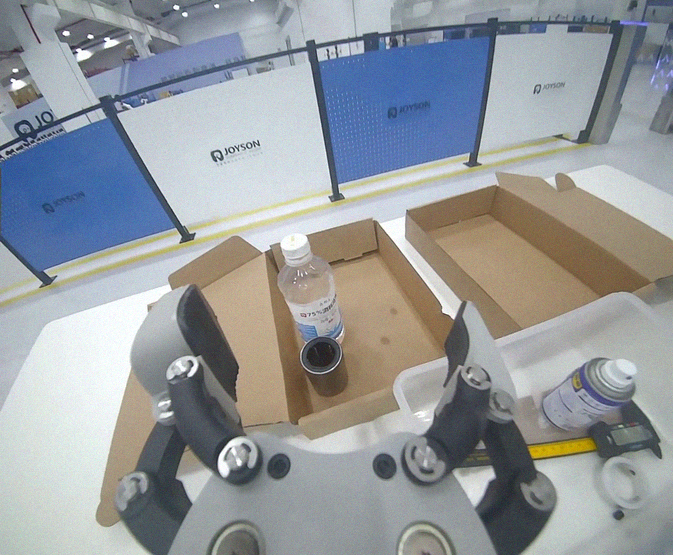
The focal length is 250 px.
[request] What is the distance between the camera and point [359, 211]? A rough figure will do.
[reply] 2.2 metres
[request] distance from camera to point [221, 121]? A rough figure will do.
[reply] 1.8 metres
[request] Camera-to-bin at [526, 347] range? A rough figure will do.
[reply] 0.3 metres
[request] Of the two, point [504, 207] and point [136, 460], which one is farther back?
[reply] Point [504, 207]
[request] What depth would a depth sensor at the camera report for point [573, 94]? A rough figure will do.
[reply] 2.2 metres
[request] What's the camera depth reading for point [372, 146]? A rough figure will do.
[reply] 2.2 metres
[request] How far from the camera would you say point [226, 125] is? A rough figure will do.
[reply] 1.9 metres
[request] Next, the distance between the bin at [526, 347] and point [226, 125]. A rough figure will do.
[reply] 2.3 metres
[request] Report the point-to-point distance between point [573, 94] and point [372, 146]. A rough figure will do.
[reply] 2.1 metres
